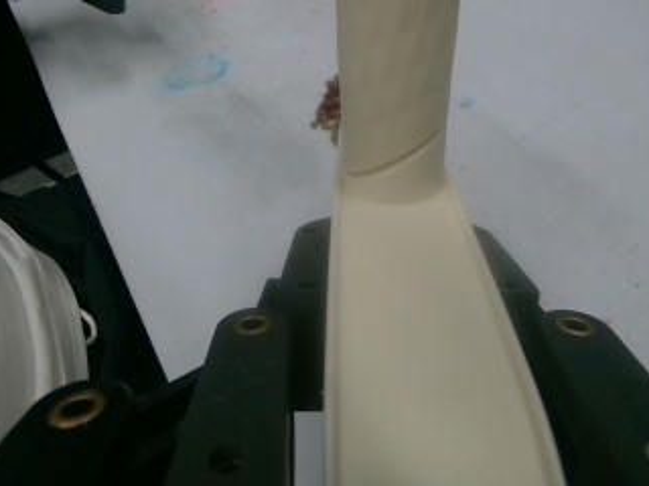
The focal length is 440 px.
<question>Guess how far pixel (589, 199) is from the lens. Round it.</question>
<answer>0.22 m</answer>
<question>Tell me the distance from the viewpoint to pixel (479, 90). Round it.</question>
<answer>0.28 m</answer>
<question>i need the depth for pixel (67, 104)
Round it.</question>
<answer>0.35 m</answer>
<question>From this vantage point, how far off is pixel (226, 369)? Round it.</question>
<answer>0.06 m</answer>
